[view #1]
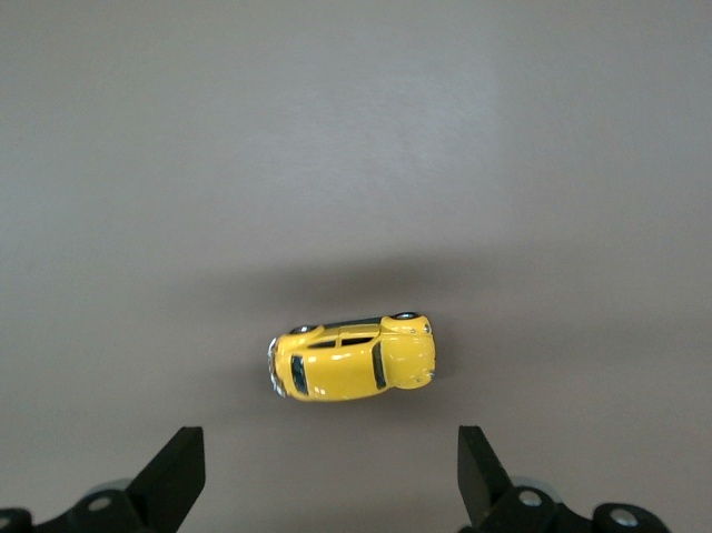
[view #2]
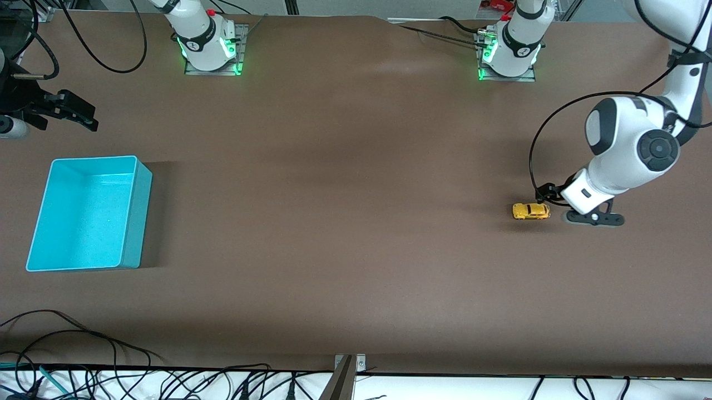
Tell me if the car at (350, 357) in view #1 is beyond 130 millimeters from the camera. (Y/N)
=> Y
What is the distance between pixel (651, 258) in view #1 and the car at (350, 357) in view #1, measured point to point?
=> 206 millimeters
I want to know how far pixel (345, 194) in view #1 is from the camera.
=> 277 millimeters
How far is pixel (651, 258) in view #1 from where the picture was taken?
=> 279 millimeters
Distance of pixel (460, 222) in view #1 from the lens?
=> 279 millimeters
